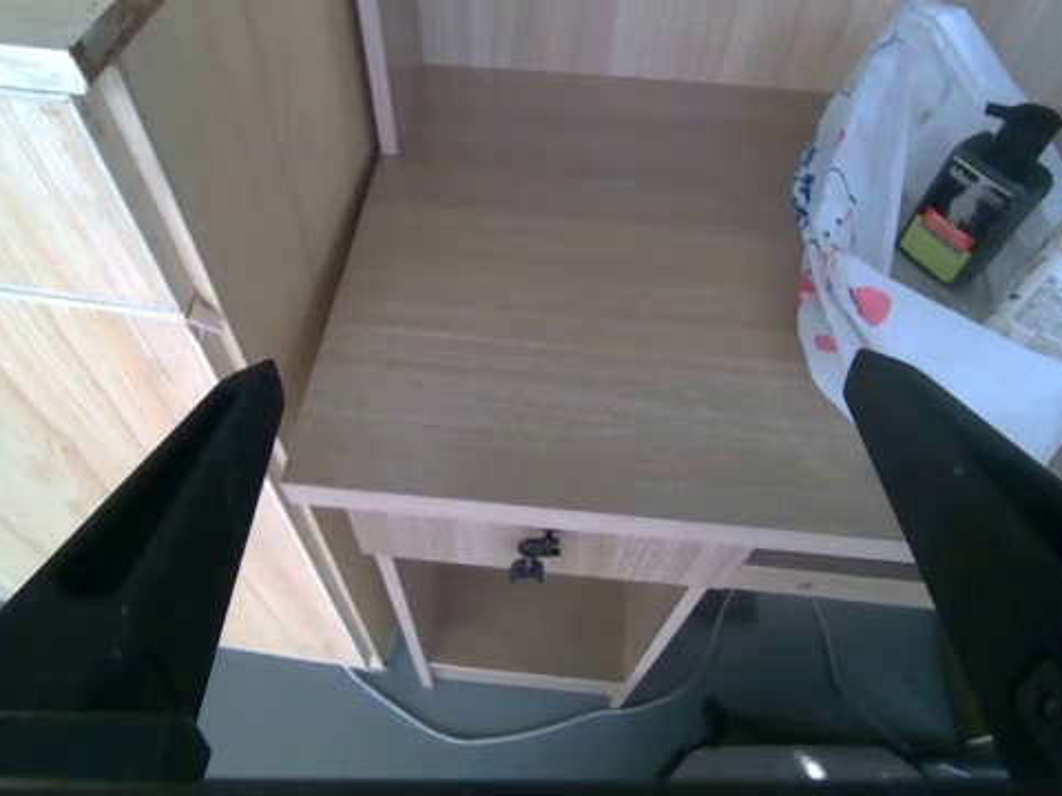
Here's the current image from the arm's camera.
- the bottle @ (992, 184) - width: 64 mm
